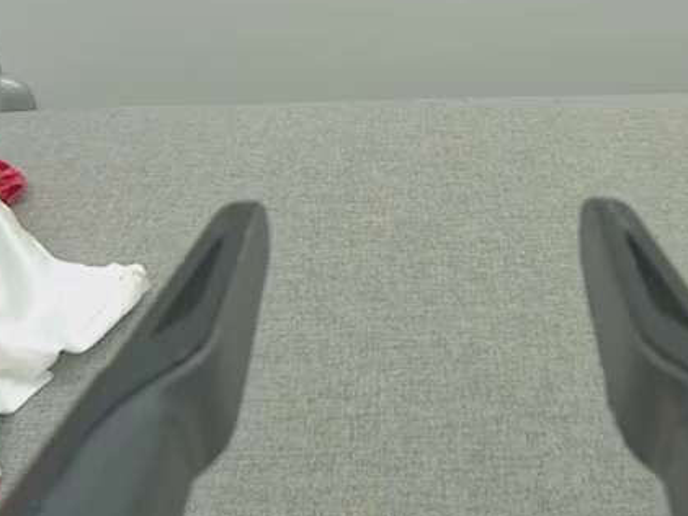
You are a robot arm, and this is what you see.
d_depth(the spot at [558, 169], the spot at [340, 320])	7 centimeters
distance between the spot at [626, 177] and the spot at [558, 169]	3 centimeters
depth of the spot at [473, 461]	26 centimeters
